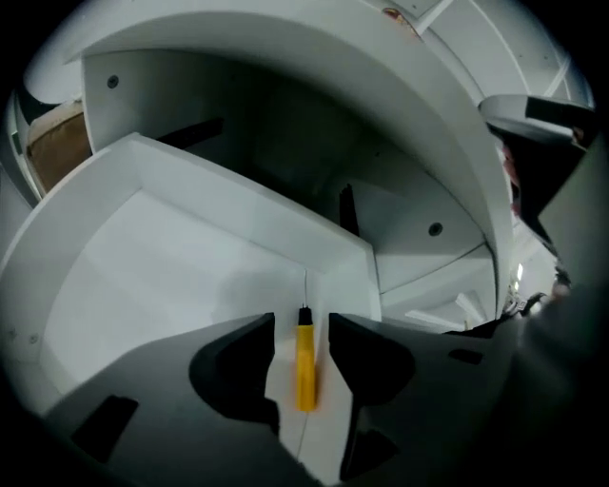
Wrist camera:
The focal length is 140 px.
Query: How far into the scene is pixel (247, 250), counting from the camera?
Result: 6 inches
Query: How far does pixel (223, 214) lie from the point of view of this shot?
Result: 6 inches
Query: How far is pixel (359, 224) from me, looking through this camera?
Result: 9 inches
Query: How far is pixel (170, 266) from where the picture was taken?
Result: 4 inches
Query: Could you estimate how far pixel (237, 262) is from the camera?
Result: 6 inches
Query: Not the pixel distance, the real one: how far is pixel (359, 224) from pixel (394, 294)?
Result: 5 inches
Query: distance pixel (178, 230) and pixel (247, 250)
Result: 3 inches
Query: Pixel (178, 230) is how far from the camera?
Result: 5 inches
